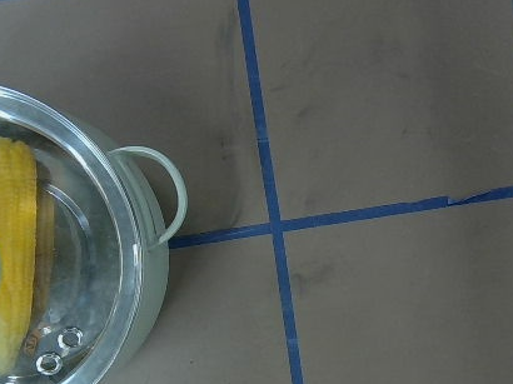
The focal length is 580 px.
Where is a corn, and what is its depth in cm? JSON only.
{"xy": [0, 164], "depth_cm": 41.9}
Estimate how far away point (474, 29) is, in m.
0.500
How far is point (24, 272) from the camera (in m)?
0.428
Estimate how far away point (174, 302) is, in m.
0.518
